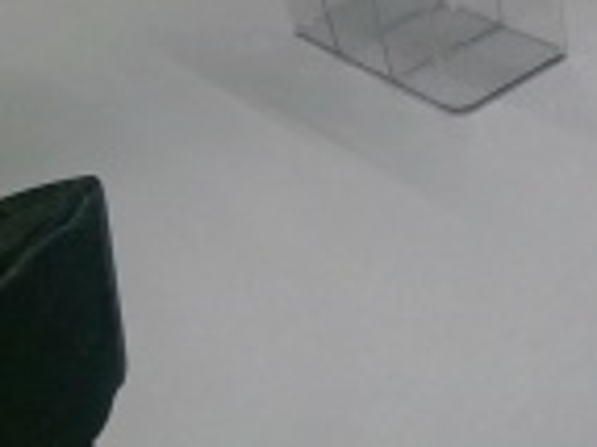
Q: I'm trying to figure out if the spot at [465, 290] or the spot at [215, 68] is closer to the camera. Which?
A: The spot at [465, 290]
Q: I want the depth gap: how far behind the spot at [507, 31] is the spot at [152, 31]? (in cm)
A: 14.3 cm
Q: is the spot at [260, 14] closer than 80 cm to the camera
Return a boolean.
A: True
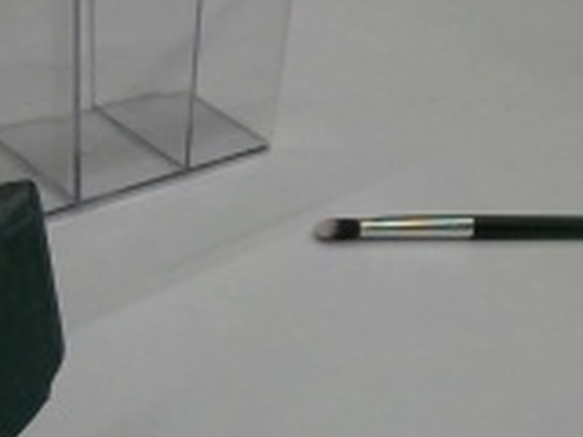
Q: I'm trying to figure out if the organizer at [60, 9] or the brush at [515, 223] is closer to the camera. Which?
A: The organizer
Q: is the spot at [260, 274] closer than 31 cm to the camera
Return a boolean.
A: True
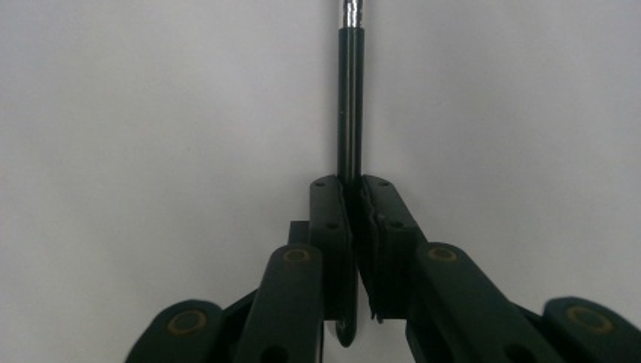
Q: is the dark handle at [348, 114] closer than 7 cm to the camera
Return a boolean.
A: False
